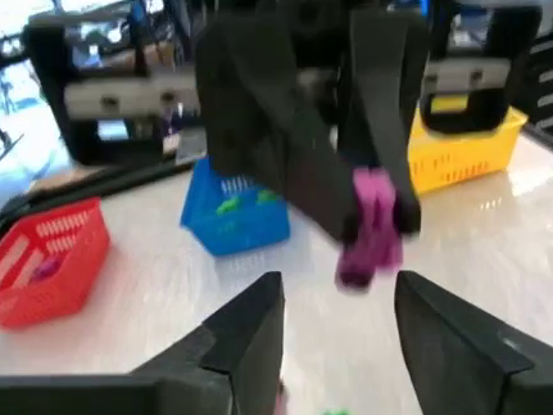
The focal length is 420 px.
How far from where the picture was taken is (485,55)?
183mm

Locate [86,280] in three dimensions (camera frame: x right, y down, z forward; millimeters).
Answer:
(-211, 82, 473)

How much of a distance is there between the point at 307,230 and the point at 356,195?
0.355 metres

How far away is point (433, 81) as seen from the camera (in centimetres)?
18.5

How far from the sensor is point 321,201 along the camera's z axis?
0.380 ft

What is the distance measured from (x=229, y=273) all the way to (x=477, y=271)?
9.54 inches

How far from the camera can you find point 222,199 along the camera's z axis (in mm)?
555

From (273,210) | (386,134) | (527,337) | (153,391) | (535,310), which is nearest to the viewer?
(153,391)

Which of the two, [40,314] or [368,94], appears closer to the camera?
[368,94]

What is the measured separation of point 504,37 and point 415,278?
138 millimetres

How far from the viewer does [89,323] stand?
0.438 metres

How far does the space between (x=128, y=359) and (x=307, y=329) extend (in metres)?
0.165

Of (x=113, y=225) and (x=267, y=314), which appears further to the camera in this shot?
(x=113, y=225)

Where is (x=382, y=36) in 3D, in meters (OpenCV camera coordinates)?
(0.038, -0.060, 0.147)

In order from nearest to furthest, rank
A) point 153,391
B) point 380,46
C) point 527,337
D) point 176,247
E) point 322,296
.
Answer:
point 153,391, point 527,337, point 380,46, point 322,296, point 176,247

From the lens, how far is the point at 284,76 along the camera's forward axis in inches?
5.48

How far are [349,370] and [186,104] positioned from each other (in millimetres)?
225

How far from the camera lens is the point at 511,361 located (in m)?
0.059

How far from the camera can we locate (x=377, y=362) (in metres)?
0.300

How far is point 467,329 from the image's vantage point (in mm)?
70

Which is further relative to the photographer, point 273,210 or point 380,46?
point 273,210

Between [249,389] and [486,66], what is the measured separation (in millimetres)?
179

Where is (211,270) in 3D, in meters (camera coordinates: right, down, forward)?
(-0.070, 0.068, 0.451)
